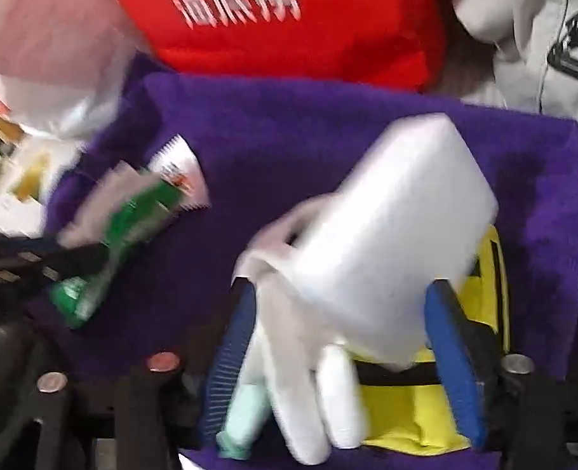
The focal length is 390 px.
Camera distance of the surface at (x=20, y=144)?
The depth of the surface at (x=20, y=144) is 424mm.
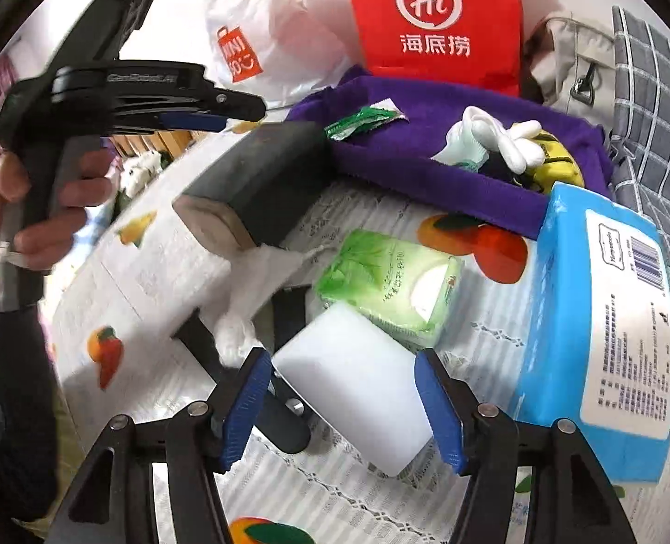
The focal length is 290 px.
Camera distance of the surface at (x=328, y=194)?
The depth of the surface at (x=328, y=194) is 251mm.
